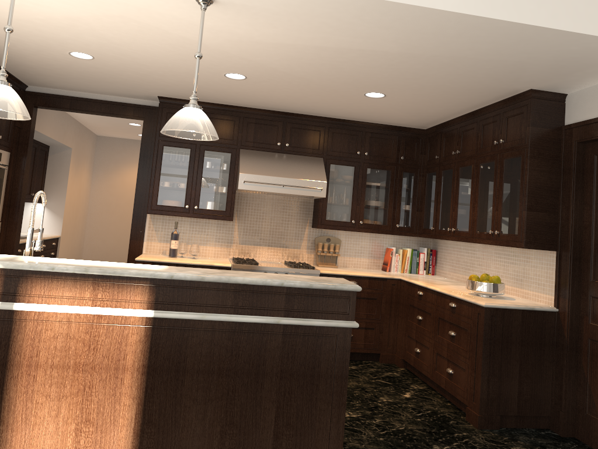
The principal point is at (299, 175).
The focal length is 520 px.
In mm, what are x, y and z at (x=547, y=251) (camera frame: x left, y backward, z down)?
(-2006, -4161, 612)

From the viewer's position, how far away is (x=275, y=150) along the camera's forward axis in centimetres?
569

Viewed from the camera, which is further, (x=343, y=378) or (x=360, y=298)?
(x=360, y=298)

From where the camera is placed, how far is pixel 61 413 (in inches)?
93.5

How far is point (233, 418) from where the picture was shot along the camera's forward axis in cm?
251

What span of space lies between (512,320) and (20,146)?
16.6 ft

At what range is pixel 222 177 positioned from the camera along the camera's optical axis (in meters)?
5.57

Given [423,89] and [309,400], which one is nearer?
[309,400]

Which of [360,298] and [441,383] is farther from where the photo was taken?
[360,298]

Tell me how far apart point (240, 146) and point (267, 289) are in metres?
3.21

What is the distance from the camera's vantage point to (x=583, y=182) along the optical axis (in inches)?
155

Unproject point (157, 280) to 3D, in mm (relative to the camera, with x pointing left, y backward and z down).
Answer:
(680, -2487, 504)

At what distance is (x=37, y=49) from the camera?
418cm

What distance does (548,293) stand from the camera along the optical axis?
4.09 meters

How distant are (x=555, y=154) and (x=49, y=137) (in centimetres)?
565

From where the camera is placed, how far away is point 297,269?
526 cm

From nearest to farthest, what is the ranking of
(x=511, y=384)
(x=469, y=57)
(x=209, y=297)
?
(x=209, y=297) → (x=469, y=57) → (x=511, y=384)

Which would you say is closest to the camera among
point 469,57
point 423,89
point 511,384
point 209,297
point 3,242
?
point 209,297

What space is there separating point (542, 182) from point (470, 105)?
1042 mm

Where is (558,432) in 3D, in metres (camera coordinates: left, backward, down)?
(-1.92, -3.81, 1.89)

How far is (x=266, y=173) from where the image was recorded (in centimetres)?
538

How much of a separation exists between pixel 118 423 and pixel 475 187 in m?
3.60

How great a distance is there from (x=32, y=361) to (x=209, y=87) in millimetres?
3104
